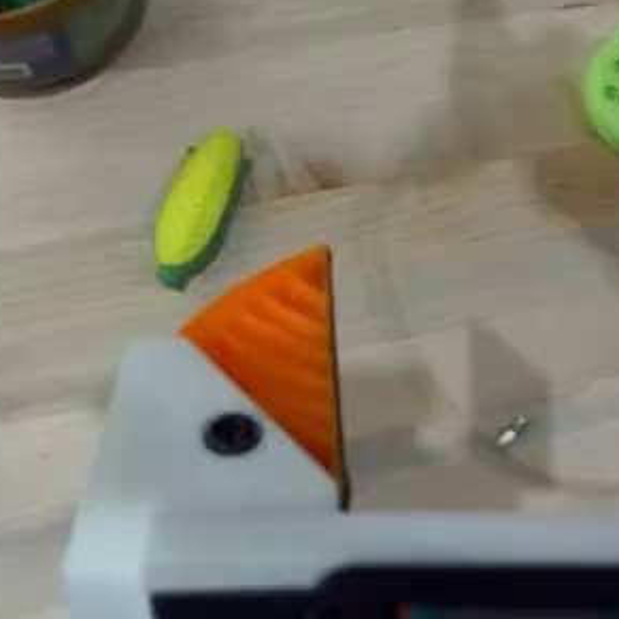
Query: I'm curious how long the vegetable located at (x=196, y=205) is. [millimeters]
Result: 93 mm, roughly.
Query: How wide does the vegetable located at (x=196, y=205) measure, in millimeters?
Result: It measures about 36 mm.
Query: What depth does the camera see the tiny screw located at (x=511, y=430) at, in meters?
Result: The tiny screw located at (x=511, y=430) sits about 0.426 m away.
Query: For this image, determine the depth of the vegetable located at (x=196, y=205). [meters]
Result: I'd say 0.403 m.
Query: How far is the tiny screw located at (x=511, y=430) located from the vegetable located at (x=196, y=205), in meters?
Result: Looks like 0.210 m.
